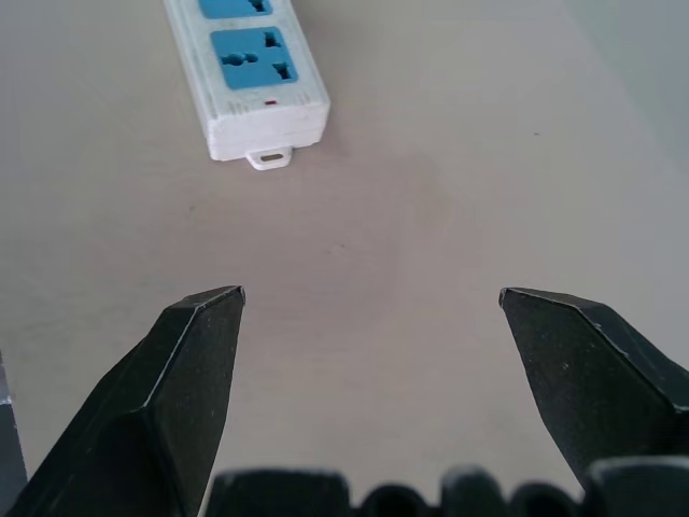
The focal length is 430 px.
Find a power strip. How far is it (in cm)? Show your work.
Position in the image: (259, 94)
Edges: (191, 93), (311, 57)
Apparent size = √((311 − 191)² + (93 − 57)²) = 125 px
Real size ≈ 6.2 cm
Depth = focal length × real size ÷ apparent size = 430 × 6.2 ÷ 125 = 21.3 cm
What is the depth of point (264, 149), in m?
0.220
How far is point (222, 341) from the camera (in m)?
0.089
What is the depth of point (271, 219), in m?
0.218
